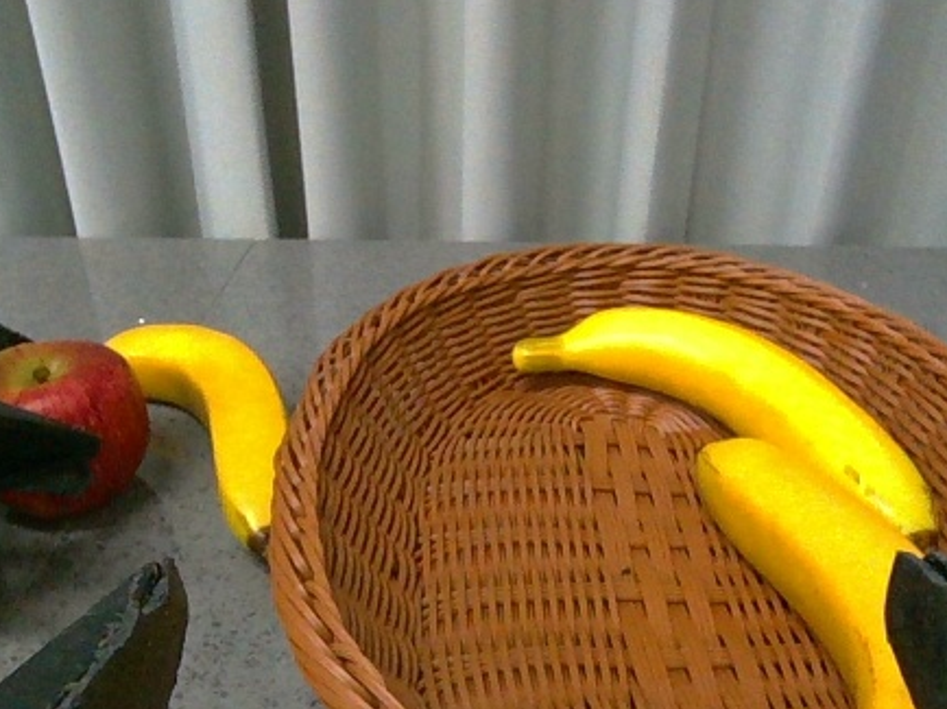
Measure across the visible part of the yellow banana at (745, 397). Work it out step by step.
Actual span ≈ 15.8 cm
Edges: (576, 325), (917, 470)
Span in the image = √((917 - 576)² + (470 - 325)²) = 371 px
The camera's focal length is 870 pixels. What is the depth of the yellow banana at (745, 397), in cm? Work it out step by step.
Depth = focal length × actual span / span in the image = 870 × 15.8 / 371 = 37.1 cm
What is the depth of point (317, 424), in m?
0.31
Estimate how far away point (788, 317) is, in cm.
40.3
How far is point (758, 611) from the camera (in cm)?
29.7
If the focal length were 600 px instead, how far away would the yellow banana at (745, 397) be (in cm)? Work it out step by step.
Depth = focal length × actual span / span in the image = 600 × 15.8 / 371 = 25.6 cm
